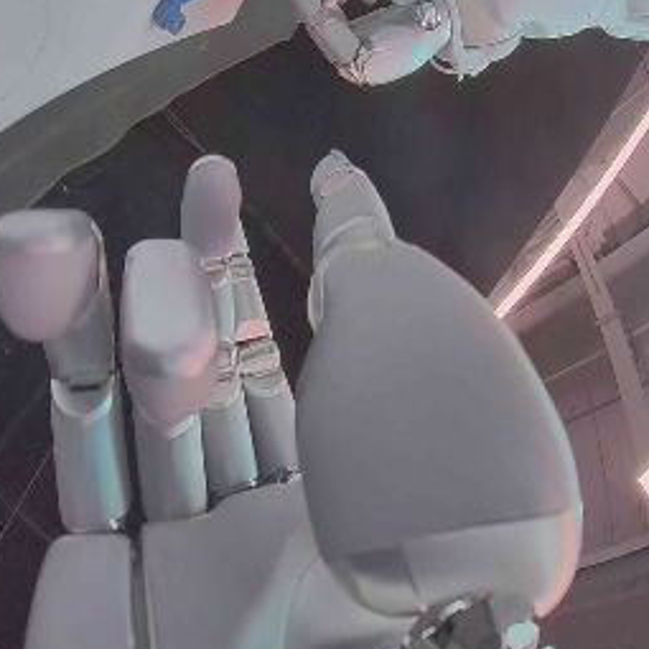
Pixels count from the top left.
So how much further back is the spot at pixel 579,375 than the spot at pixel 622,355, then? approx. 0.61m
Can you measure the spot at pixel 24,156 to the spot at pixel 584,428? approx. 3.00m
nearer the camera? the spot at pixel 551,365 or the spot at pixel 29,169 the spot at pixel 29,169
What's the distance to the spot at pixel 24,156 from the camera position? approx. 0.18m
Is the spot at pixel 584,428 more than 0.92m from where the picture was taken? yes
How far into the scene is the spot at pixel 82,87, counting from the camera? approx. 0.20m
